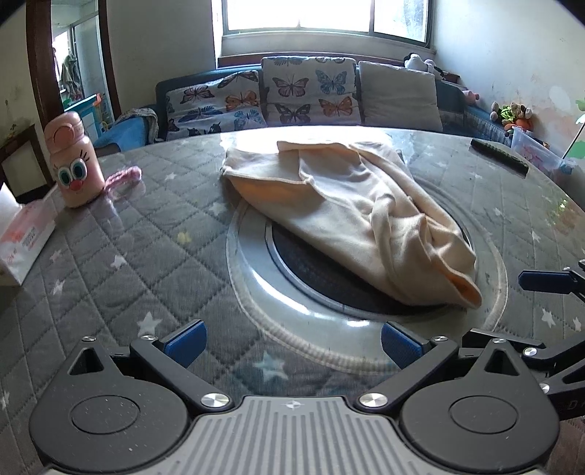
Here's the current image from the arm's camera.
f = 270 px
(1) Hey, which is nearer the camera, the table @ [139, 256] or pixel [411, 145]? Answer in a sentence.
Solution: Pretty sure it's the table @ [139, 256].
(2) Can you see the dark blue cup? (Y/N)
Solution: N
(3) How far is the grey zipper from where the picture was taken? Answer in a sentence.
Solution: I can't spot any grey zipper.
(4) Locate a pink cartoon-face bottle with one point.
Solution: [73, 164]
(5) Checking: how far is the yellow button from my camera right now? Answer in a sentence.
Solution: This photo doesn't show any yellow button.
